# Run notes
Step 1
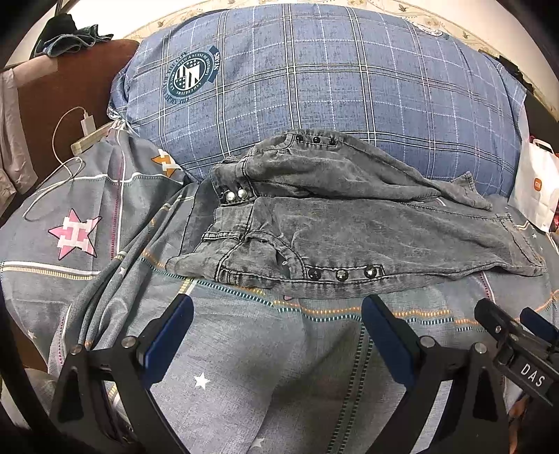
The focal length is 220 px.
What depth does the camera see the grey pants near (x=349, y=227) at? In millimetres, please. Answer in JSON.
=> {"answer_mm": 286}
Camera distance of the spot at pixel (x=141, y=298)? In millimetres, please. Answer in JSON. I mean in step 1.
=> {"answer_mm": 238}
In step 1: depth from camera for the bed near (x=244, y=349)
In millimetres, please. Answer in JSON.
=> {"answer_mm": 189}
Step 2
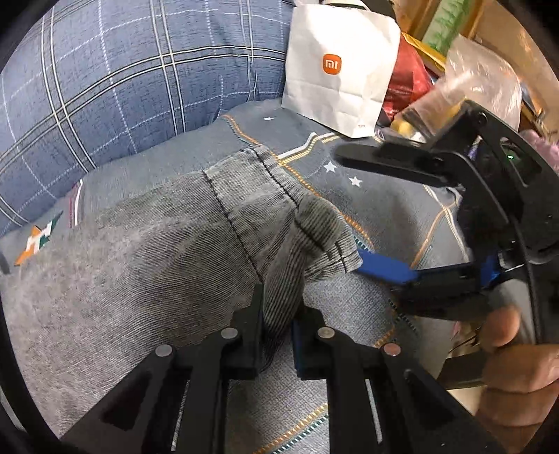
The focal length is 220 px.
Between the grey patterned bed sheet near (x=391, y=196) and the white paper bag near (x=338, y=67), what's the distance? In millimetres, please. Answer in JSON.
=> {"answer_mm": 204}
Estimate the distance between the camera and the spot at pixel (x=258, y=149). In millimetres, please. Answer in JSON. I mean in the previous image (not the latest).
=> {"answer_mm": 397}
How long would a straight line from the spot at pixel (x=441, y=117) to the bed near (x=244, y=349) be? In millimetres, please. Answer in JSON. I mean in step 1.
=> {"answer_mm": 597}
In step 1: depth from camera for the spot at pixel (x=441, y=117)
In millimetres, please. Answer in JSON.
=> {"answer_mm": 343}
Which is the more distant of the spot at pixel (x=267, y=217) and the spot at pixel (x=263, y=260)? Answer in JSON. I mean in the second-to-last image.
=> {"answer": "spot at pixel (x=267, y=217)"}
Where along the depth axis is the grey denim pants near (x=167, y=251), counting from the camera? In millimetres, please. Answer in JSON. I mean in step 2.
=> {"answer_mm": 152}
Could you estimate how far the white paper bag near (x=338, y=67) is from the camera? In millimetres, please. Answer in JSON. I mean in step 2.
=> {"answer_mm": 233}
